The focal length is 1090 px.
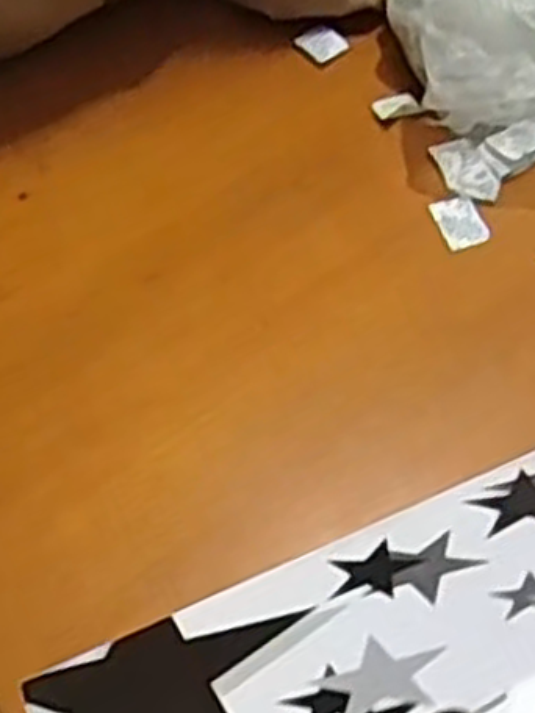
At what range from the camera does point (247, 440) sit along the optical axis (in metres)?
0.664

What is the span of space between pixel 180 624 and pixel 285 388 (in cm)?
22.6

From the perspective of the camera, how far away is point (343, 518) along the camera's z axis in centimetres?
64.1

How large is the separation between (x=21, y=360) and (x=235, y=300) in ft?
0.463

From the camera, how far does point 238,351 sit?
27.16 inches

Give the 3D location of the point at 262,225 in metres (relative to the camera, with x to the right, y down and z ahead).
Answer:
(-0.004, -0.086, 0.742)

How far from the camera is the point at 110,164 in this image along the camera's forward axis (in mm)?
770

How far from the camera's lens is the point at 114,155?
0.775 metres

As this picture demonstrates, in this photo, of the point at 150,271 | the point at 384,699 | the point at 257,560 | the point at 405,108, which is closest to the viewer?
the point at 384,699

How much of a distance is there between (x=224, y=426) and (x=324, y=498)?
0.076 meters

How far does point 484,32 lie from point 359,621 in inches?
16.61

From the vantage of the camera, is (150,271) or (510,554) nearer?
(510,554)

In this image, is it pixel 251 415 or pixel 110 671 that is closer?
pixel 110 671

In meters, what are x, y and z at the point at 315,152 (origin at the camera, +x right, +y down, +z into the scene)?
(0.033, -0.140, 0.779)

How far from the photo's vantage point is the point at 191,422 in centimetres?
67.0

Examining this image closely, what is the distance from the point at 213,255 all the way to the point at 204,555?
206 mm

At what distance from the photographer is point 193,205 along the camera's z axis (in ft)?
2.438

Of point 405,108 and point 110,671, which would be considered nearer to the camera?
point 110,671

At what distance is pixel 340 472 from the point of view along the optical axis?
0.658 m

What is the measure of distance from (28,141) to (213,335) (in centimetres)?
22.3

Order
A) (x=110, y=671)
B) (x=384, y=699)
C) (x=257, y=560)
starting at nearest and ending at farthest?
(x=384, y=699) → (x=110, y=671) → (x=257, y=560)

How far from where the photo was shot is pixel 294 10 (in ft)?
2.758

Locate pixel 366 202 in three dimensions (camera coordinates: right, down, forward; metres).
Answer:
(0.067, -0.103, 0.762)
